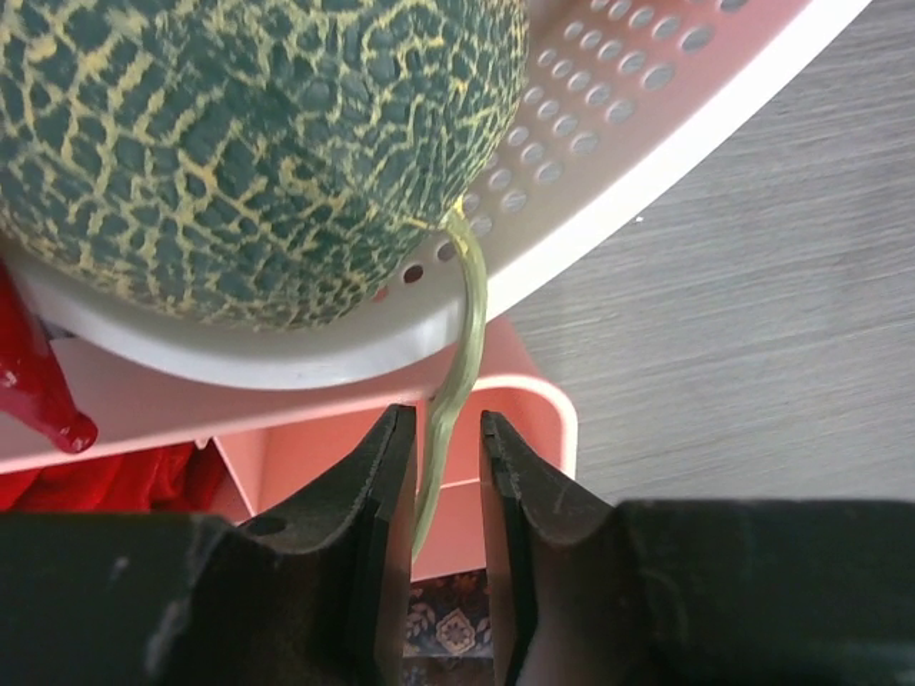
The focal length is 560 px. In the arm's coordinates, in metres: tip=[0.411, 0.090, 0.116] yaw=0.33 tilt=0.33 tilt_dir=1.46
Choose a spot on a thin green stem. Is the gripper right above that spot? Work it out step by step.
Thin green stem: pixel (471, 339)
Going straight down, the gripper lands at: (443, 403)
Offset right in the picture ~ 0.007 m
Offset up in the picture ~ 0.020 m
Picture right, in the arm's axes = (cos(yaw), sin(yaw)) = (cos(0.33), sin(0.33)) = (0.946, 0.324)
Picture up, in the arm's axes = (-sin(yaw), cos(yaw)) = (-0.324, 0.946)
Move = offset right * picture right + offset up * picture up = 0.007 * (0.946, 0.324) + 0.020 * (-0.324, 0.946) = (0.000, 0.021) m
Goal = tip + move = (0.411, 0.090) + (0.000, 0.021) = (0.411, 0.111) m
Length of the move = sqrt(0.000**2 + 0.021**2) = 0.021 m
Lined up (within 0.02 m)? 0.021 >= 0.02, so no
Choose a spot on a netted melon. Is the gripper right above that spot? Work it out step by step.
Netted melon: pixel (243, 143)
Going straight down, the gripper lands at: (443, 403)
Offset right in the picture ~ -0.031 m
Offset up in the picture ~ 0.079 m
Picture right, in the arm's axes = (cos(yaw), sin(yaw)) = (cos(0.33), sin(0.33)) = (0.946, 0.324)
Picture up, in the arm's axes = (-sin(yaw), cos(yaw)) = (-0.324, 0.946)
Move = offset right * picture right + offset up * picture up = -0.031 * (0.946, 0.324) + 0.079 * (-0.324, 0.946) = (-0.055, 0.065) m
Goal = tip + move = (0.411, 0.090) + (-0.055, 0.065) = (0.356, 0.155) m
Length of the move = sqrt((-0.055)**2 + 0.065**2) = 0.085 m
Lined up (within 0.02 m)? 0.085 >= 0.02, so no
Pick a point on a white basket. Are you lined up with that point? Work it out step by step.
White basket: pixel (672, 129)
Going straight down, the gripper lands at: (443, 403)
Offset right in the picture ~ 0.054 m
Offset up in the picture ~ 0.069 m
Picture right, in the arm's axes = (cos(yaw), sin(yaw)) = (cos(0.33), sin(0.33)) = (0.946, 0.324)
Picture up, in the arm's axes = (-sin(yaw), cos(yaw)) = (-0.324, 0.946)
Move = offset right * picture right + offset up * picture up = 0.054 * (0.946, 0.324) + 0.069 * (-0.324, 0.946) = (0.029, 0.083) m
Goal = tip + move = (0.411, 0.090) + (0.029, 0.083) = (0.440, 0.173) m
Length of the move = sqrt(0.029**2 + 0.083**2) = 0.088 m
Lined up (within 0.02 m)? 0.088 >= 0.02, so no
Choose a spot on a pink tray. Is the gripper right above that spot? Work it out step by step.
Pink tray: pixel (536, 429)
Going straight down, the gripper lands at: (443, 403)
Offset right in the picture ~ 0.041 m
Offset up in the picture ~ -0.049 m
Picture right, in the arm's axes = (cos(yaw), sin(yaw)) = (cos(0.33), sin(0.33)) = (0.946, 0.324)
Picture up, in the arm's axes = (-sin(yaw), cos(yaw)) = (-0.324, 0.946)
Move = offset right * picture right + offset up * picture up = 0.041 * (0.946, 0.324) + (-0.049) * (-0.324, 0.946) = (0.055, -0.033) m
Goal = tip + move = (0.411, 0.090) + (0.055, -0.033) = (0.466, 0.057) m
Length of the move = sqrt(0.055**2 + (-0.033)**2) = 0.064 m
Lined up (within 0.02 m)? 0.064 >= 0.02, so no
